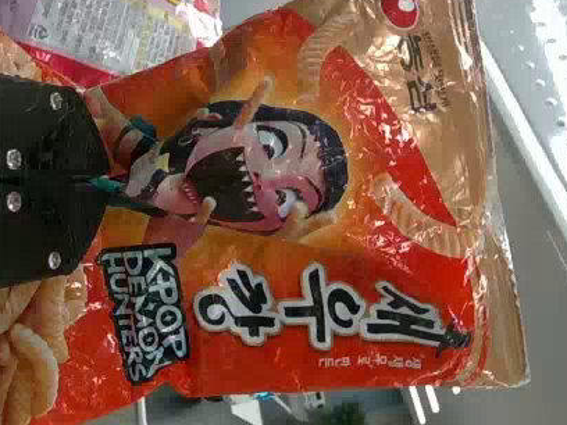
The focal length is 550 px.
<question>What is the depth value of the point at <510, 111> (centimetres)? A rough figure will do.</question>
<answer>roughly 34 centimetres</answer>
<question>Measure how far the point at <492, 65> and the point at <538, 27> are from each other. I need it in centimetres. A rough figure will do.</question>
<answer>roughly 5 centimetres</answer>
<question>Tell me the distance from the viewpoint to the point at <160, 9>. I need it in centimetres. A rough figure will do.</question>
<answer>roughly 36 centimetres</answer>
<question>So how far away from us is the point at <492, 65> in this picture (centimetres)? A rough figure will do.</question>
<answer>roughly 36 centimetres</answer>
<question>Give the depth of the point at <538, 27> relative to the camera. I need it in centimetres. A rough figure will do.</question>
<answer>roughly 37 centimetres</answer>
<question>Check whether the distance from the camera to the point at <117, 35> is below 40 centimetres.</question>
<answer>yes</answer>
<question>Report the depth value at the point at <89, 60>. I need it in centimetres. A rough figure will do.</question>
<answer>roughly 33 centimetres</answer>
